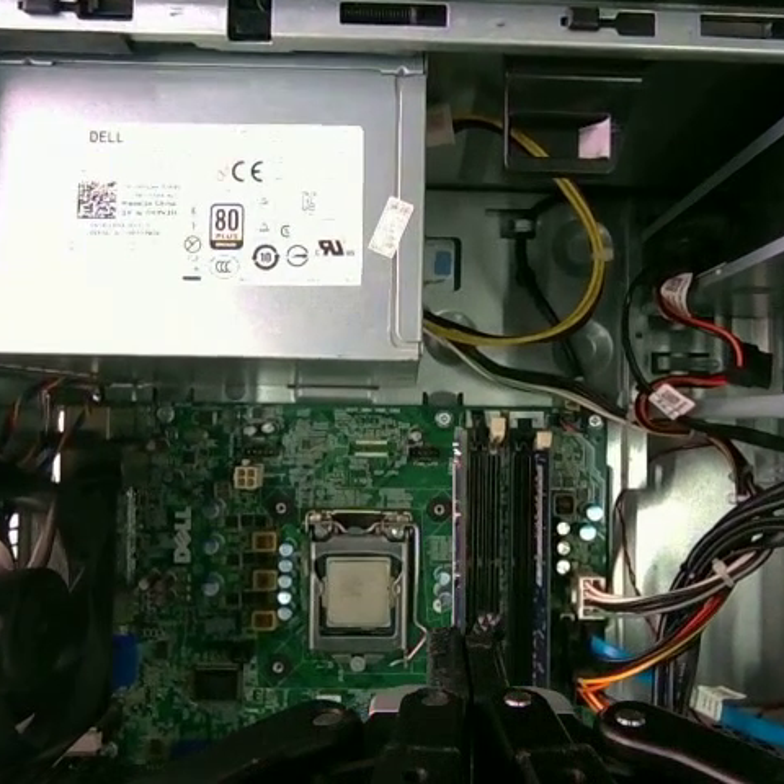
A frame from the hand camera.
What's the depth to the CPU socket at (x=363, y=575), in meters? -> 0.302 meters
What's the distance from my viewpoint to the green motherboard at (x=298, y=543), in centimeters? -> 30.7 centimeters
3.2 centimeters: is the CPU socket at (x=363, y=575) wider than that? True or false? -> true
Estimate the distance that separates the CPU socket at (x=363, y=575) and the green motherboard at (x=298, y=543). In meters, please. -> 0.035 meters
